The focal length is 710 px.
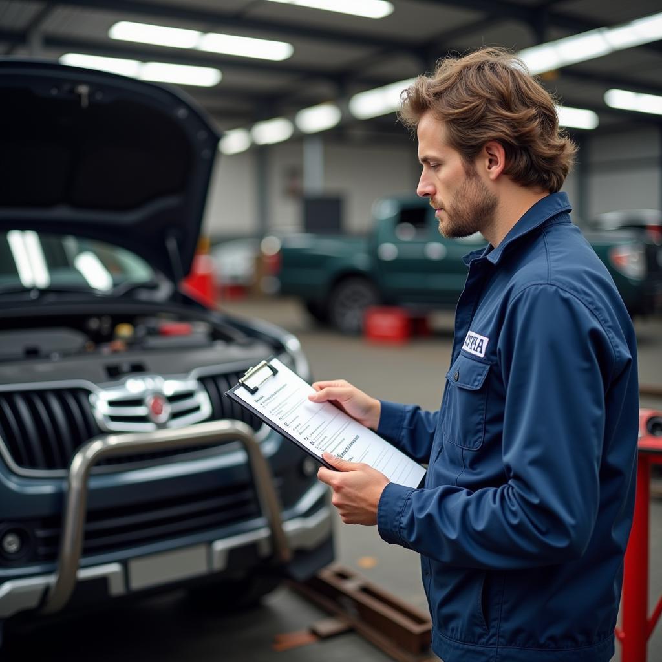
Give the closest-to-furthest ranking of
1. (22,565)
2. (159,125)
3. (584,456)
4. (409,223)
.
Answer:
1. (584,456)
2. (22,565)
3. (159,125)
4. (409,223)

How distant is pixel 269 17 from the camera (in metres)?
10.1

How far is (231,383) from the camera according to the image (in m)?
2.59

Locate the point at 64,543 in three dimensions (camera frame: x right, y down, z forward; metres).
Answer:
(-0.75, 0.59, 1.99)

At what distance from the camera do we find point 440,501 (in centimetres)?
118

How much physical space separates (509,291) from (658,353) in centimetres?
238

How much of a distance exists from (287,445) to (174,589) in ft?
1.98

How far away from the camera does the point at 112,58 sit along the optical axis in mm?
11930

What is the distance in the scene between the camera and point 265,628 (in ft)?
9.27

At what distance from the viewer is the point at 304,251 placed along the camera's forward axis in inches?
423

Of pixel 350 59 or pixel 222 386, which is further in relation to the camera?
pixel 350 59

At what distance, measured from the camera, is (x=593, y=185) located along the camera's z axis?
8484mm

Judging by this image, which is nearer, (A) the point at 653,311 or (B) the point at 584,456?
(B) the point at 584,456

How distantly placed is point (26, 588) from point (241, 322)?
1502 mm

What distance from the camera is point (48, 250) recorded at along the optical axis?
340 centimetres

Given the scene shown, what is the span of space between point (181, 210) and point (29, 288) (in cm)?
77

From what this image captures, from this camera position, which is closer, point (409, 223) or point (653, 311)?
point (653, 311)

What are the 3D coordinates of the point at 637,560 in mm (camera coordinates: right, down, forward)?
(872, 654, 2029)

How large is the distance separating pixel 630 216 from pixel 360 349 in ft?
12.1

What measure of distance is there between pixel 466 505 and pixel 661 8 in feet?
7.17

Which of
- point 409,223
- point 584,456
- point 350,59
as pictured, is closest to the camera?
point 584,456

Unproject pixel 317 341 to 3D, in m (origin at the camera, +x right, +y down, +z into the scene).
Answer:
(-0.20, 0.15, 10.12)

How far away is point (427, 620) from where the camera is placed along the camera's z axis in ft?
8.57
